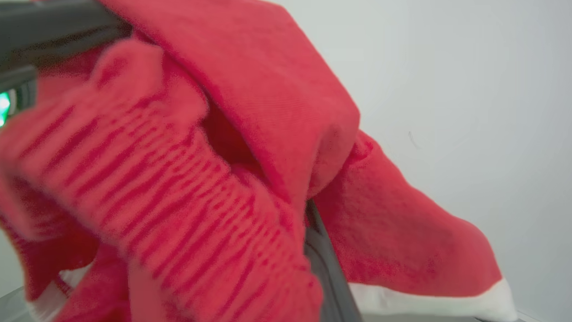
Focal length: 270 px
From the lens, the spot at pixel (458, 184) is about 494 millimetres away.
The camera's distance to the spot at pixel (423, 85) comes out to 473 millimetres.
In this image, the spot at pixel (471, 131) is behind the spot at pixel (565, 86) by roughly 106 millimetres.
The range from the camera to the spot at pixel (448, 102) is 452 millimetres.
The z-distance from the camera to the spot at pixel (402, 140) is 541 millimetres.
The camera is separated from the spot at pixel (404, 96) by 507 millimetres.
